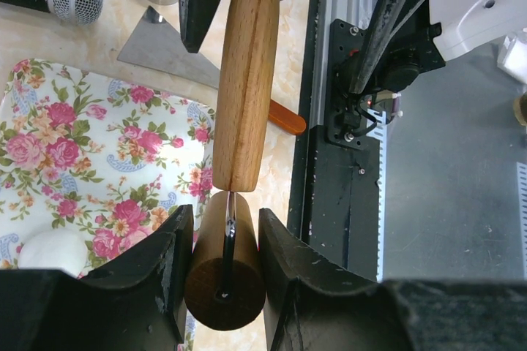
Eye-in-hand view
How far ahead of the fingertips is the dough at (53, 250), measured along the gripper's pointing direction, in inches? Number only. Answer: 1.8
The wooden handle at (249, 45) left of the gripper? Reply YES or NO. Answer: NO
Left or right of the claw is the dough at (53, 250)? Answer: left
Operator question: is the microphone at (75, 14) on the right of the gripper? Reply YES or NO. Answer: NO
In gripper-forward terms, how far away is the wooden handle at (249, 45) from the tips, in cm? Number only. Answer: 5.0
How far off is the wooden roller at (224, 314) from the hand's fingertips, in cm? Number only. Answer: 4.8
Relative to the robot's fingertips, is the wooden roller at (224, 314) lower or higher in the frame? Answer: lower
